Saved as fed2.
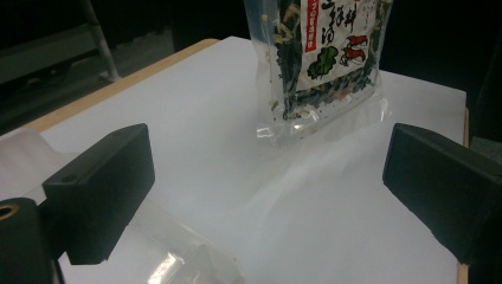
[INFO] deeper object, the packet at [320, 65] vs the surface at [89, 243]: The packet at [320, 65].
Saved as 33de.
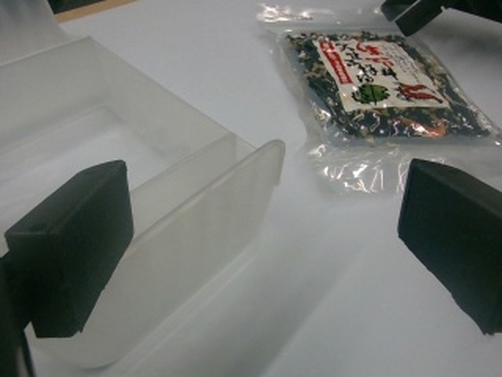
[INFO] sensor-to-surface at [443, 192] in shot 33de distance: 84 millimetres.
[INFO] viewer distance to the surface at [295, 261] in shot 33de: 207 millimetres.
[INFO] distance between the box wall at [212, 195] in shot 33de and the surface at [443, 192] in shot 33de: 78 millimetres.
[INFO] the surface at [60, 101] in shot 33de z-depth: 263 millimetres.
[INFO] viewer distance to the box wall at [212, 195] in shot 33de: 132 millimetres.
